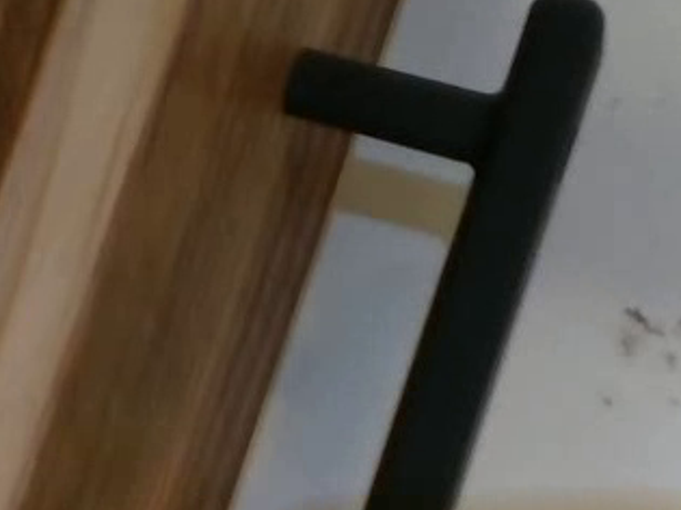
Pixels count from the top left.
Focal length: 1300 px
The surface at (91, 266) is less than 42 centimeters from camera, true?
Yes.
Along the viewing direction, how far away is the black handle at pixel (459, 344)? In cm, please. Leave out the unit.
23.4
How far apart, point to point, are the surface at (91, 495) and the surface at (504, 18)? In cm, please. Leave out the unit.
16.2
